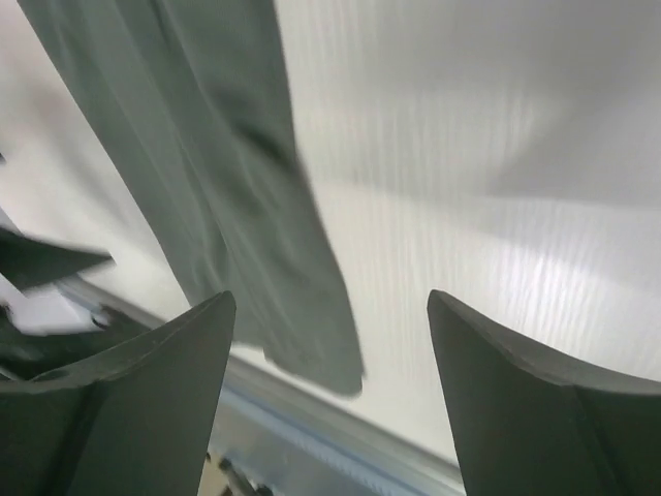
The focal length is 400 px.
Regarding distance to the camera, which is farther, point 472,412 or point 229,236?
point 229,236

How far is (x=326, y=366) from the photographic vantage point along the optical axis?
0.327 m

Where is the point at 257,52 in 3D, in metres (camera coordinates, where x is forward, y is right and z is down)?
(0.177, -0.033, -0.089)

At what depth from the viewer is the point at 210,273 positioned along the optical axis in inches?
13.10

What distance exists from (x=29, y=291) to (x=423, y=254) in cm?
33.7

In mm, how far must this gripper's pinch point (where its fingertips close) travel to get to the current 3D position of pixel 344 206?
75

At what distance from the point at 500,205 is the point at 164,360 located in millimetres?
136

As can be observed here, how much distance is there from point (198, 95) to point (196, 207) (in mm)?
94

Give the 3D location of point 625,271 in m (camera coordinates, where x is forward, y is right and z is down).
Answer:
(0.152, 0.112, 0.007)

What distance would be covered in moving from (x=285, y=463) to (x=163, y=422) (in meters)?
0.667

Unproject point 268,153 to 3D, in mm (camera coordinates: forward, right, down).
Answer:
(213, -34, -53)

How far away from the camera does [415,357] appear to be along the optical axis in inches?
10.43

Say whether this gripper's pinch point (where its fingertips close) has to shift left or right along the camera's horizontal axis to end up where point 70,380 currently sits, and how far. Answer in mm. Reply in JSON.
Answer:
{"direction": "left", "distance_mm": 41}

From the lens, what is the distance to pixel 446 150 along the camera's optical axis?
6.30 inches

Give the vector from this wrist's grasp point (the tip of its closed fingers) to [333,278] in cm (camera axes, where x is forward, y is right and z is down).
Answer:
(10.7, 0.2, -0.2)

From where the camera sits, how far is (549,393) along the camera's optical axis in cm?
6.4

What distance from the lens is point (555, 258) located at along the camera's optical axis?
0.539 feet

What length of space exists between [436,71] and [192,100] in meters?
0.138

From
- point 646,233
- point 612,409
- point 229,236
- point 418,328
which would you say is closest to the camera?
point 612,409

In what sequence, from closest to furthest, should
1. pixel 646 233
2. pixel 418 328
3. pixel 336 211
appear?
pixel 646 233 → pixel 336 211 → pixel 418 328

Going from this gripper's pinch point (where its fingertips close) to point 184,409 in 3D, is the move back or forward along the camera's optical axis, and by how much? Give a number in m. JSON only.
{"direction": "back", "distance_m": 0.053}

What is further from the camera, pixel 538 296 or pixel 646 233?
pixel 538 296

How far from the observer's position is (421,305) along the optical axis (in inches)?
9.00

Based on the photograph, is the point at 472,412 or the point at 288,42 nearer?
the point at 472,412

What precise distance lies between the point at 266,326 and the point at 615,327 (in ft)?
0.788

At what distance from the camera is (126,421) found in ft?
0.231

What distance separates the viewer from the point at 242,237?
265 millimetres
